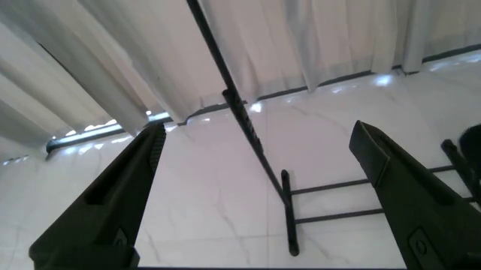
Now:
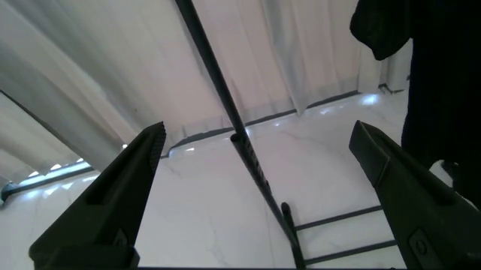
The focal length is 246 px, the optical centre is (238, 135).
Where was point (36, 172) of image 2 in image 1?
[73, 131]
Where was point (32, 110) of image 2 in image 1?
[71, 73]
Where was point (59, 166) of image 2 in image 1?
[92, 126]
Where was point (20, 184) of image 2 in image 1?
[60, 140]
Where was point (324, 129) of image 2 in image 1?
[332, 106]
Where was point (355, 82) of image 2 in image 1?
[369, 62]
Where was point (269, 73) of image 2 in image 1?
[283, 49]
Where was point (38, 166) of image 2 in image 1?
[75, 125]
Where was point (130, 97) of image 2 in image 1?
[153, 66]
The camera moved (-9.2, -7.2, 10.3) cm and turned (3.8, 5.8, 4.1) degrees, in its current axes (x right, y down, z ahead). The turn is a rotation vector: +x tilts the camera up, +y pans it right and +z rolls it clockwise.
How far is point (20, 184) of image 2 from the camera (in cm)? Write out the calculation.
Match in image 1: (60, 140)
Lens distortion: small
With the camera's turn undone = (60, 140) rotated by (-3.8, -5.8, -4.1) degrees = (19, 172)
Parallax in y = 172 - 184 = -12 px
Pixels from centre = 172 - 135 = 37 px
Depth = (focal length × move down - pixels from centre × move ahead) / parallax = (246 × (-7.2) - 37 × 10.3) / (-12) = (-1771.2 - 381.1) / (-12) = -2152.3 / (-12) = 179.4 cm
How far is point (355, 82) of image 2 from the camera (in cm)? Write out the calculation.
Match in image 1: (369, 62)
Lens distortion: small
With the camera's turn undone = (369, 62) rotated by (-3.8, -5.8, -4.1) degrees = (332, 75)
Parallax in x = 332 - 355 = -23 px
Pixels from centre = 332 - 238 = 94 px
Depth = (focal length × move right - pixels from centre × move ahead) / parallax = (246 × (-9.2) - 94 × 10.3) / (-23) = (-2263.2 - 968.2) / (-23) = -3231.4 / (-23) = 140.5 cm
